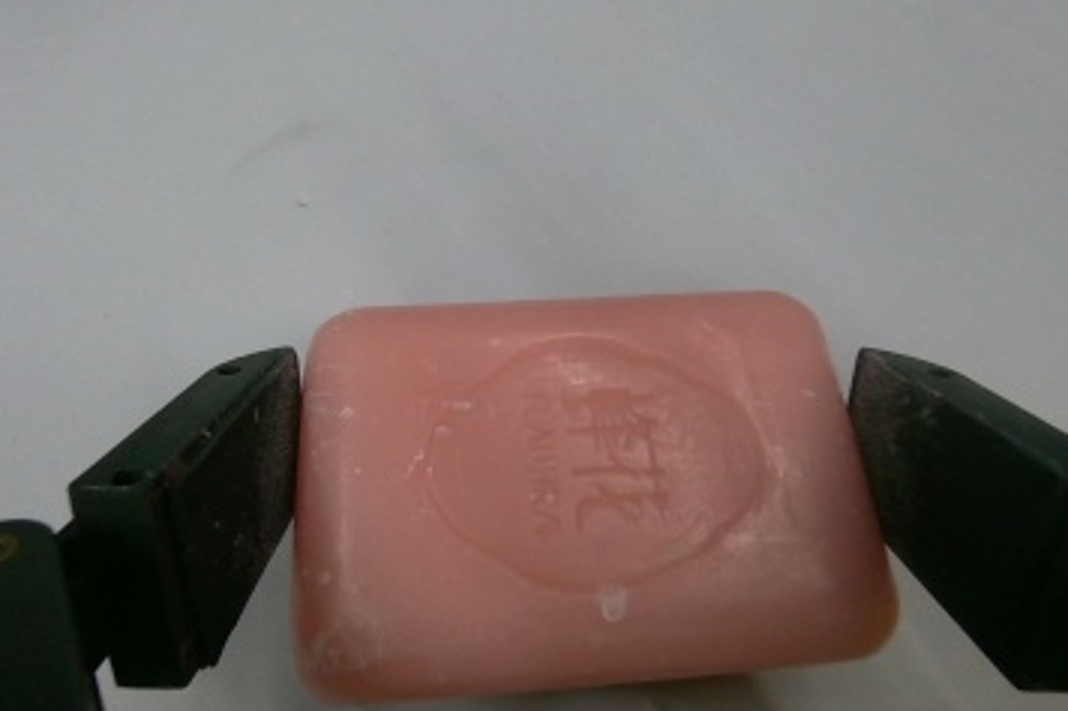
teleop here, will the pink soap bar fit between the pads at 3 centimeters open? no
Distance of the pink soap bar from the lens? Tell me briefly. About 7.9 centimeters.
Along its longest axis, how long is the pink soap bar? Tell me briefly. 7.2 centimeters, roughly.
